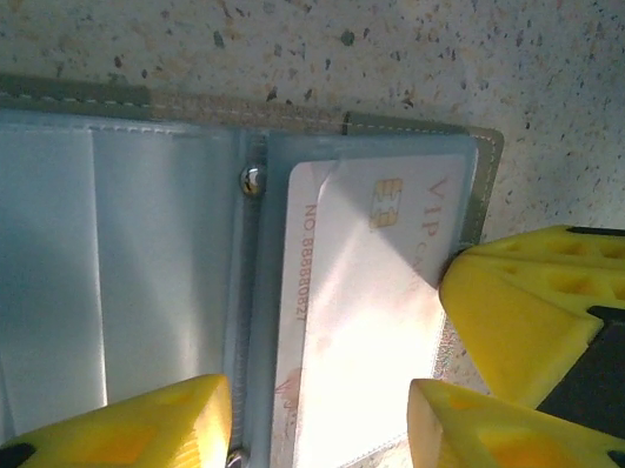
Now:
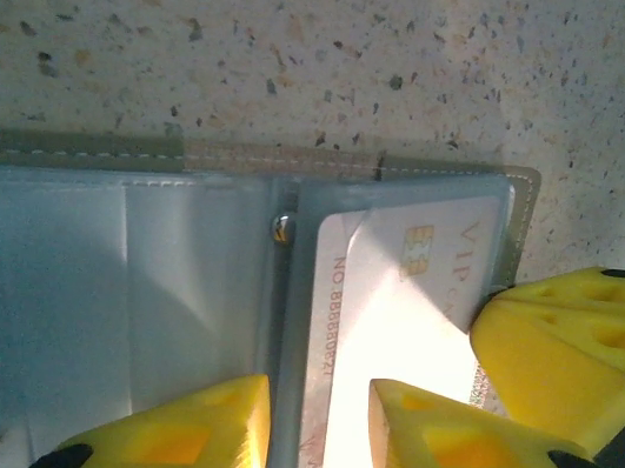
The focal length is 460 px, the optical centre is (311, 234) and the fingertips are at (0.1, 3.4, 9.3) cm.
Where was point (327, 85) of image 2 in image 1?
[277, 38]
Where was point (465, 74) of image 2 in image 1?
[418, 31]
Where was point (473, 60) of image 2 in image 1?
[426, 17]
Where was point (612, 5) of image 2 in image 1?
out of view
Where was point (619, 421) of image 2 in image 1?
[569, 360]
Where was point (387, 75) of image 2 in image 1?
[339, 30]
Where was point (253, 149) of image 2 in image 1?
[220, 101]
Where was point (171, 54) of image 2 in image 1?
[111, 2]
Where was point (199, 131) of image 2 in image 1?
[144, 82]
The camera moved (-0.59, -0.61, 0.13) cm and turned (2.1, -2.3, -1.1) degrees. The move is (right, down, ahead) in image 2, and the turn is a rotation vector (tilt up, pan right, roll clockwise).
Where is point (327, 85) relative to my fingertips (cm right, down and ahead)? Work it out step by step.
In image 1: (277, 38)
Lens distortion: small
Without the rotation = (277, 38) rotated by (-2.1, 2.3, 1.1) degrees = (299, 58)
Disparity in x = 299 - 327 = -28 px
Pixels from centre = 299 - 311 = -12 px
Depth = (focal length × move right - pixels from centre × move ahead) / disparity = (460 × (-0.59) - (-12) × 0.13) / (-28) = (-271.4 - (-1.56)) / (-28) = -269.84 / (-28) = 9.6 cm
Right of the camera = (x - centre x) × depth / focal length = (327 - 311) × 9.6 / 460 = 0.3 cm
Down from the camera = (y - centre y) × depth / focal length = (85 - 234) × 9.6 / 460 = -3.1 cm
From the fingertips = (right, down, depth) - fingertips = (0.3, -3.1, 9.6) - (0.1, 3.4, 9.3) = (0.2, -6.5, 0.3) cm
Would the fingertips close on that exact spot? no
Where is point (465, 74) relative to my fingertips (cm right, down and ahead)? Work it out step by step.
In image 1: (418, 31)
Lens distortion: small
Without the rotation = (418, 31) rotated by (-2.1, 2.3, 1.1) degrees = (440, 51)
Disparity in x = 440 - 465 = -25 px
Pixels from centre = 440 - 311 = 129 px
Depth = (focal length × move right - pixels from centre × move ahead) / disparity = (460 × (-0.59) - 129 × 0.13) / (-25) = (-271.4 - 16.77) / (-25) = -288.17 / (-25) = 11.5 cm
Right of the camera = (x - centre x) × depth / focal length = (465 - 311) × 11.5 / 460 = 3.9 cm
Down from the camera = (y - centre y) × depth / focal length = (74 - 234) × 11.5 / 460 = -4.0 cm
From the fingertips = (right, down, depth) - fingertips = (3.9, -4.0, 11.5) - (0.1, 3.4, 9.3) = (3.8, -7.4, 2.2) cm
Would the fingertips close on that exact spot? no
